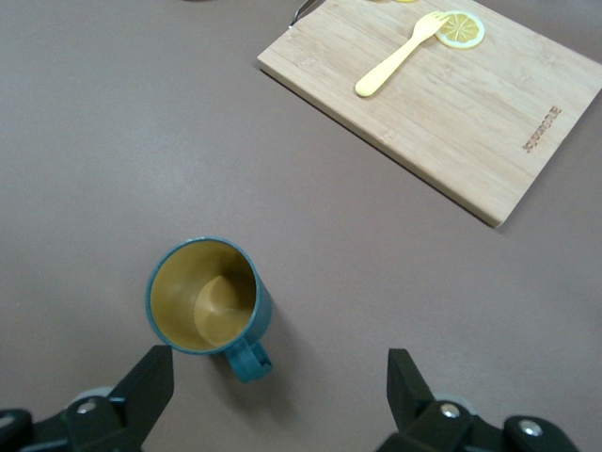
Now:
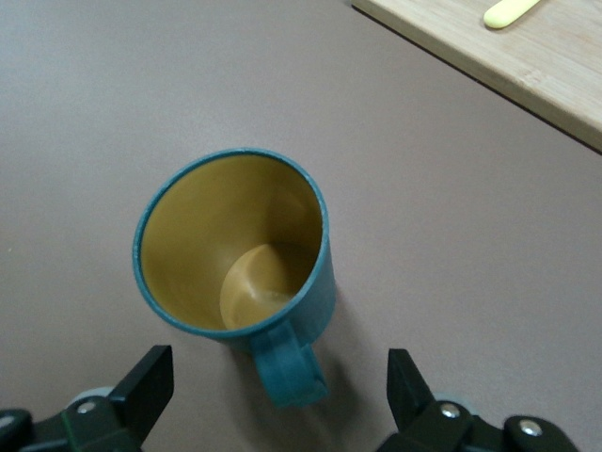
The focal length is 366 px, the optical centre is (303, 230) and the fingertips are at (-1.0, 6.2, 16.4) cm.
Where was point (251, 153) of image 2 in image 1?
[206, 240]
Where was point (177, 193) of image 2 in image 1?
[162, 269]
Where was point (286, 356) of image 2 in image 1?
[245, 356]
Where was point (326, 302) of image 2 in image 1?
[266, 317]
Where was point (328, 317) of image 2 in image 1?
[268, 321]
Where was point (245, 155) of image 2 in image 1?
[202, 241]
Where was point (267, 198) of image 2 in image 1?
[217, 254]
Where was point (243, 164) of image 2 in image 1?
[201, 245]
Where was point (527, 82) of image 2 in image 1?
[385, 140]
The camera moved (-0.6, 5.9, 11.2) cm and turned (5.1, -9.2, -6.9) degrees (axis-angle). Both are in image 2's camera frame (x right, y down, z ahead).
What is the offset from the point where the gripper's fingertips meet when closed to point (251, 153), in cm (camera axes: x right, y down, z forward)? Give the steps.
Same point in image 1: (206, 240)
Lens distortion: small
Without the rotation = (206, 240) rotated by (-5.1, 9.2, 6.9) degrees = (264, 264)
Disparity in y = 264 - 153 = 111 px
Pixels from centre = 264 - 230 = 34 px
Depth = (focal length * move down - pixels from centre * move ahead) / disparity = (366 * 5.9 - 34 * 11.2) / 111 = (2159.4 - 380.8) / 111 = 1778.6 / 111 = 16.0 cm
Right of the camera = (x - centre x) * depth / focal length = (251 - 303) * 16.0 / 366 = -2.3 cm
Down from the camera = (y - centre y) * depth / focal length = (153 - 230) * 16.0 / 366 = -3.4 cm
From the fingertips = (right, down, depth) - fingertips = (-2.3, -3.4, 16.0) - (-1.0, 6.2, 16.4) = (-1.3, -9.6, -0.4) cm
If I closed now, would that point be between the fingertips? no
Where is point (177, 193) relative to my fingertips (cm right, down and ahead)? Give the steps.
Same point in image 1: (162, 269)
Lens distortion: small
Without the rotation = (162, 269) rotated by (-5.1, 9.2, 6.9) degrees = (219, 286)
Disparity in y = 286 - 193 = 93 px
Pixels from centre = 286 - 230 = 56 px
Depth = (focal length * move down - pixels from centre * move ahead) / disparity = (366 * 5.9 - 56 * 11.2) / 93 = (2159.4 - 627.2) / 93 = 1532.2 / 93 = 16.5 cm
Right of the camera = (x - centre x) * depth / focal length = (177 - 303) * 16.5 / 366 = -5.7 cm
Down from the camera = (y - centre y) * depth / focal length = (193 - 230) * 16.5 / 366 = -1.7 cm
From the fingertips = (right, down, depth) - fingertips = (-5.7, -1.7, 16.5) - (-1.0, 6.2, 16.4) = (-4.7, -7.9, 0.1) cm
If I closed now, would that point be between the fingertips? no
